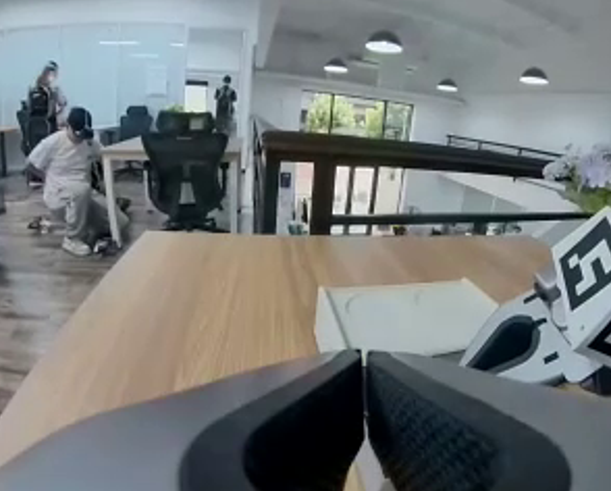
Q: Would you say point (310, 140) sits under 35 centimetres away from the camera?
A: No
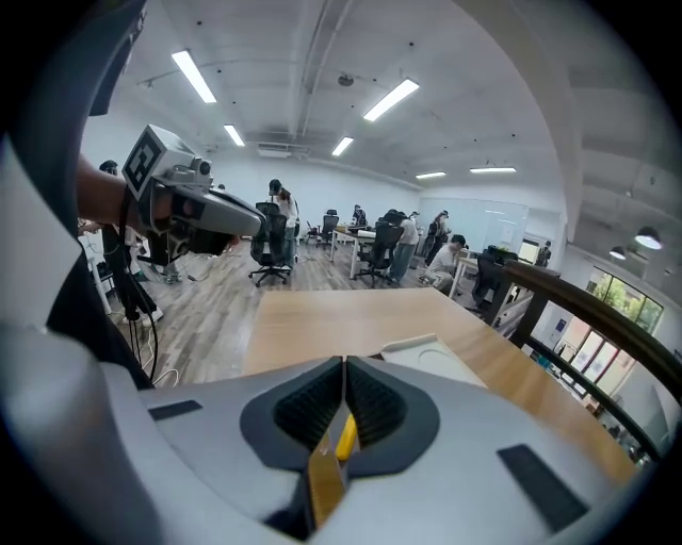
Q: Would you say point (258, 157) sits under 200 centimetres away from the camera?
A: No
